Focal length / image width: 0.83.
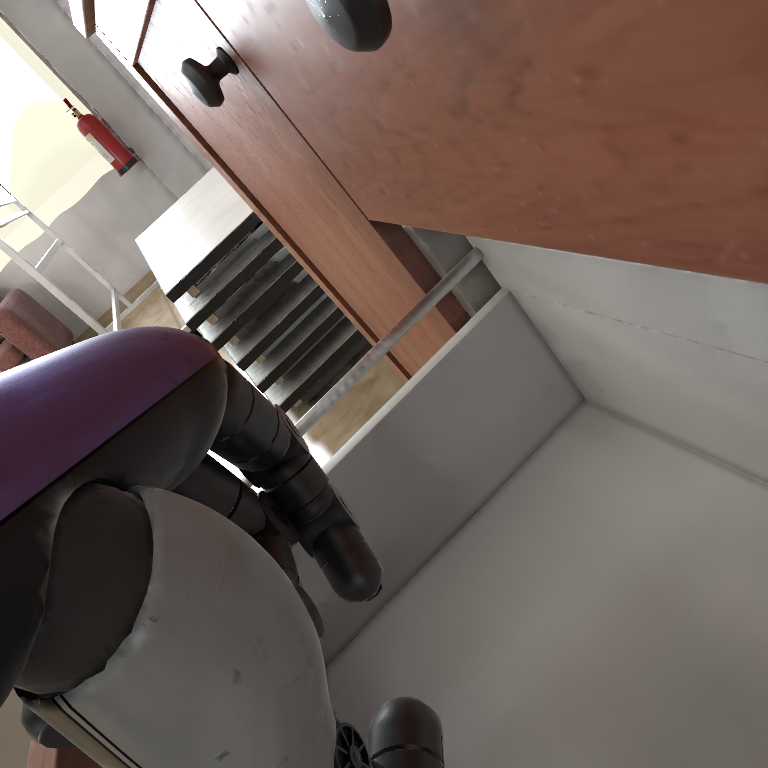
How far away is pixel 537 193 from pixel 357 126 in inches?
5.32

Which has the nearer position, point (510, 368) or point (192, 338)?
point (192, 338)

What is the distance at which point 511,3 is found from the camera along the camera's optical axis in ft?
0.592

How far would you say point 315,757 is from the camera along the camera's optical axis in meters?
0.145

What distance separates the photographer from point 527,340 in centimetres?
50.4

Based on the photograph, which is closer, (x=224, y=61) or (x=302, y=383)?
(x=224, y=61)

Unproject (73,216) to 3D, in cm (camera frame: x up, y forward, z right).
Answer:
(113.0, 435.5, -209.5)

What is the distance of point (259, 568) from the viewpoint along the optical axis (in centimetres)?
13.7

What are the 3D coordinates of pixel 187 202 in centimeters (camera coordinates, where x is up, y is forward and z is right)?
(70.1, 249.4, -75.9)

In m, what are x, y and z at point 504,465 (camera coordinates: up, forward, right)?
(-0.067, 0.530, 0.099)

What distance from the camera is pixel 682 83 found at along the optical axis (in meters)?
0.156

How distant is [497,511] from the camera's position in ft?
1.700

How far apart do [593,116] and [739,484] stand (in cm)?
30.4

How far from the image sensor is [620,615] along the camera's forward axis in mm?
395

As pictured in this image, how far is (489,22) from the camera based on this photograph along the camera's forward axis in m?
0.194

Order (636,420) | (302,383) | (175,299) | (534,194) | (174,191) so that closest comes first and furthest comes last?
(534,194) → (636,420) → (175,299) → (302,383) → (174,191)

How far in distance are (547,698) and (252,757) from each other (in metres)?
0.307

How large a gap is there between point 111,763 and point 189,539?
0.045m

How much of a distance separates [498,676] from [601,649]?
0.071 m

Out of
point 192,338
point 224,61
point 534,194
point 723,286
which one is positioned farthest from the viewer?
point 224,61

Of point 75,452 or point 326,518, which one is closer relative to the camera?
point 75,452

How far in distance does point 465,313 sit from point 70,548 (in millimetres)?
442

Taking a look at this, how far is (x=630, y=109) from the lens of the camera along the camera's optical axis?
17.6 cm
